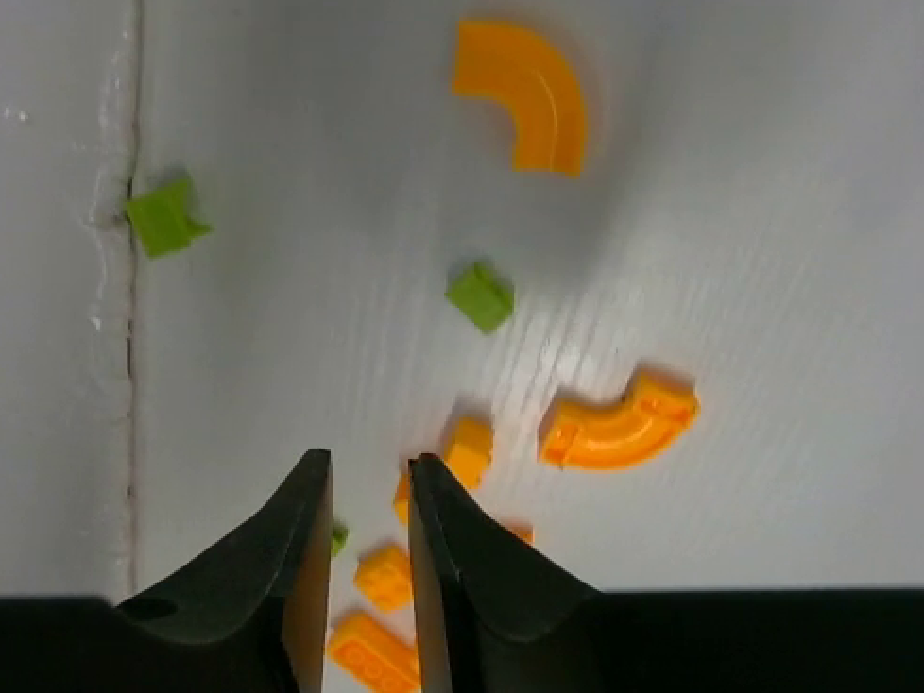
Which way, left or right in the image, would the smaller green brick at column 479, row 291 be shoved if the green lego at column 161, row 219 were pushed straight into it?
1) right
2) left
1)
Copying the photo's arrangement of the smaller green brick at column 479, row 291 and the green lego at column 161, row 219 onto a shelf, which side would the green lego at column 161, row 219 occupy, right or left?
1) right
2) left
2)
